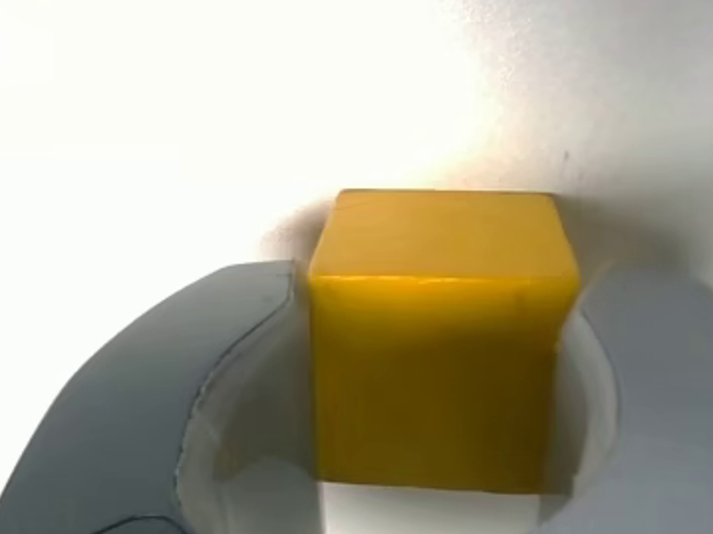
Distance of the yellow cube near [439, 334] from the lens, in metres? 0.113 m or so.
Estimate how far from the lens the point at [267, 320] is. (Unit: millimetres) 105 mm from the camera.
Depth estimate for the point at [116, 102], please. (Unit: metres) I'd say 0.149 m.
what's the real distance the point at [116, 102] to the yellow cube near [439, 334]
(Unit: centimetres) 8.0 cm
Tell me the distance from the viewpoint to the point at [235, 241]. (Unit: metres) 0.159 m from the camera.
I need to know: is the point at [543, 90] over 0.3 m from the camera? nope
